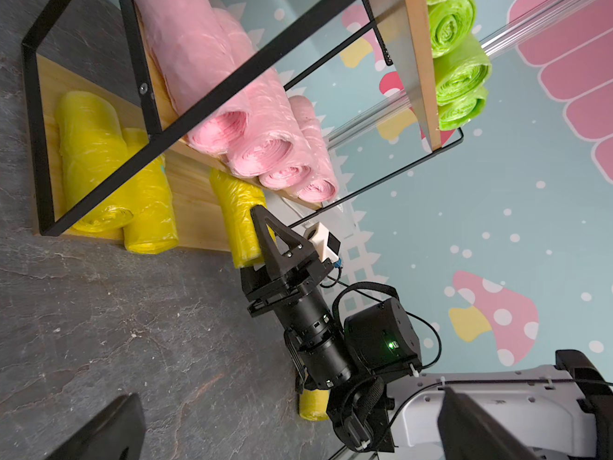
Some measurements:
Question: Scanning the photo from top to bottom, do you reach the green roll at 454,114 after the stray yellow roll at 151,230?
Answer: no

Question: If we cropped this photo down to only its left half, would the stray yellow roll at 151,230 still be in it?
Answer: yes

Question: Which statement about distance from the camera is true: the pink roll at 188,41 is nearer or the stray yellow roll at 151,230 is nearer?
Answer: the pink roll is nearer

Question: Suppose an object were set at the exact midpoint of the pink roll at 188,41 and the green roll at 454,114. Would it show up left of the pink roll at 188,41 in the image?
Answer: no

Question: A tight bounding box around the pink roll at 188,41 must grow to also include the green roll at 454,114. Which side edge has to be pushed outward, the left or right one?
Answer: right

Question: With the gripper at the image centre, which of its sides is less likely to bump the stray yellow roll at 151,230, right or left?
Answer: right

